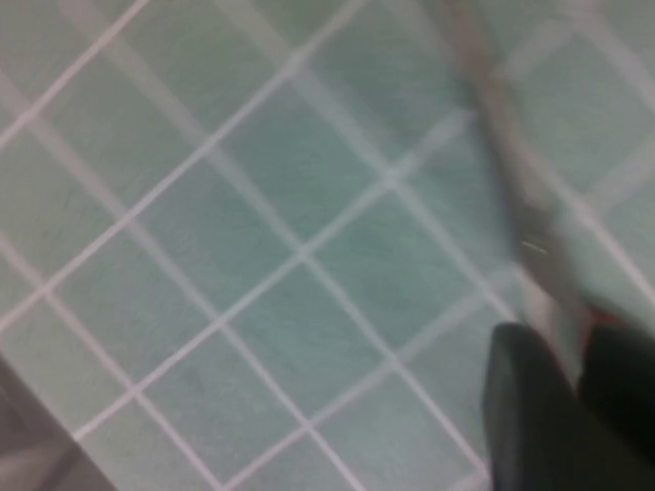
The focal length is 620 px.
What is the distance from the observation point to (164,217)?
0.227 metres

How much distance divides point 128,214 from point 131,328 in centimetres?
4.3

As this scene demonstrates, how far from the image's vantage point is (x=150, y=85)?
222 millimetres

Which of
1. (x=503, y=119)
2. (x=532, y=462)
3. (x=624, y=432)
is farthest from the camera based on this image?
(x=503, y=119)

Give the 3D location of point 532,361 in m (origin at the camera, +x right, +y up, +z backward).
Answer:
(0.033, -0.016, -0.099)

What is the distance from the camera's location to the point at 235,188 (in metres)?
0.223

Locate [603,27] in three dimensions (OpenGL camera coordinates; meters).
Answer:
(0.094, 0.079, -0.212)

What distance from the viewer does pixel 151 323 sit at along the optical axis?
0.231m

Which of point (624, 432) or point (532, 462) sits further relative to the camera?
point (624, 432)

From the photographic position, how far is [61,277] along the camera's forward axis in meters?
0.232

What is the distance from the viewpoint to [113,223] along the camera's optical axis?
22.8 centimetres

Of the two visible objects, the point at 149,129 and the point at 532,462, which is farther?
the point at 149,129

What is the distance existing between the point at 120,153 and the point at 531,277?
153 mm

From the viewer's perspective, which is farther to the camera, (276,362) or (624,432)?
(276,362)

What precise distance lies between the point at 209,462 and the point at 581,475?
18.8cm

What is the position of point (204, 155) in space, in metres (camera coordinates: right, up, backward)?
(-0.044, 0.037, -0.223)

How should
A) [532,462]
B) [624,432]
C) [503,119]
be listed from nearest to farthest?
[532,462] → [624,432] → [503,119]

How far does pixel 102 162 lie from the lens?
22.6cm

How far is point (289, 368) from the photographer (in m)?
0.229

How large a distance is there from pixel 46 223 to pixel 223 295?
0.231 feet

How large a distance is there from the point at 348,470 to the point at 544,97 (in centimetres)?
15.0

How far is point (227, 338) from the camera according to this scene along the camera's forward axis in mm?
229

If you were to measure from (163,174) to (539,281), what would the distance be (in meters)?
0.139
